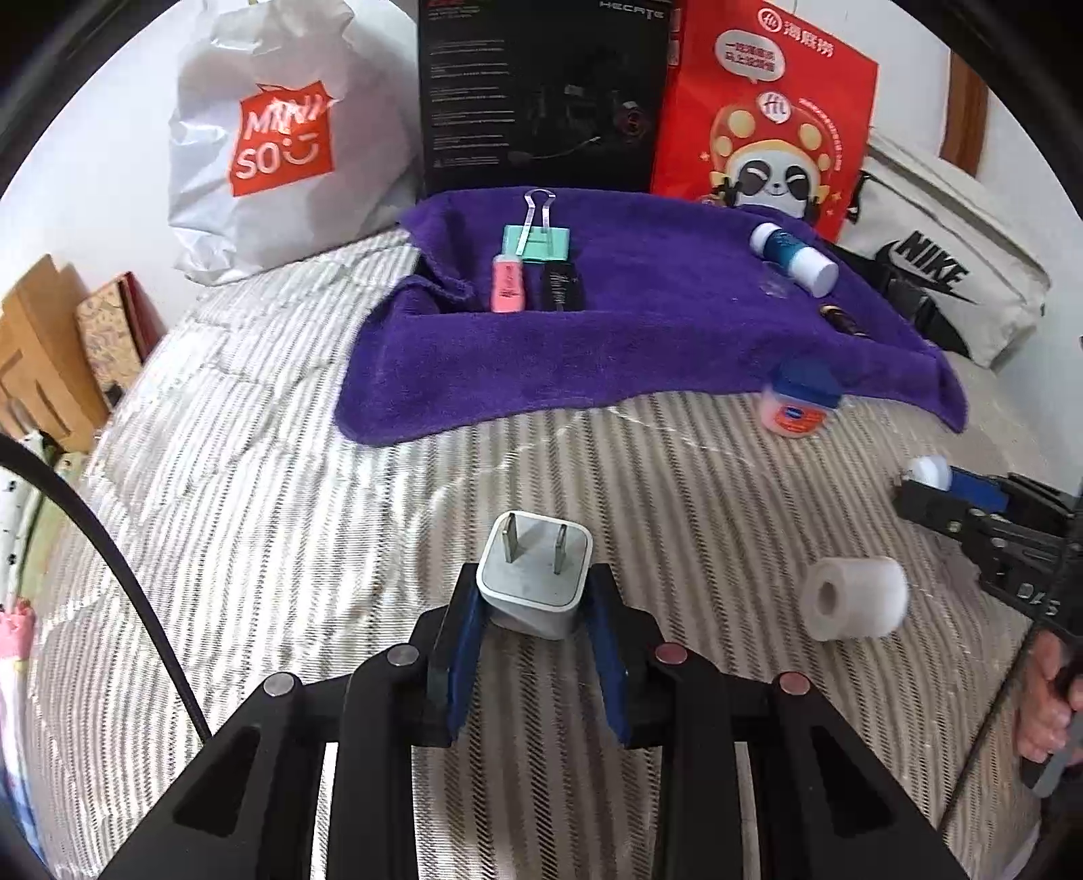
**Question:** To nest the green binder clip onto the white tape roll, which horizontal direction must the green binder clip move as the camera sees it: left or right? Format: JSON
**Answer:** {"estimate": "right"}

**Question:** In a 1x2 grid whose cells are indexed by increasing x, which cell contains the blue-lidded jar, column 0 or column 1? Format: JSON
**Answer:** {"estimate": "column 1"}

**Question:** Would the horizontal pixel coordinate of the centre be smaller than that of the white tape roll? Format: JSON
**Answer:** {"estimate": "yes"}

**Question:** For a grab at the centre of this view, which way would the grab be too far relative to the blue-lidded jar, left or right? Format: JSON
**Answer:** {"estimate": "left"}

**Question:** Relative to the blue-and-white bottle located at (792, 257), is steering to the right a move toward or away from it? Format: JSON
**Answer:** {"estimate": "toward"}

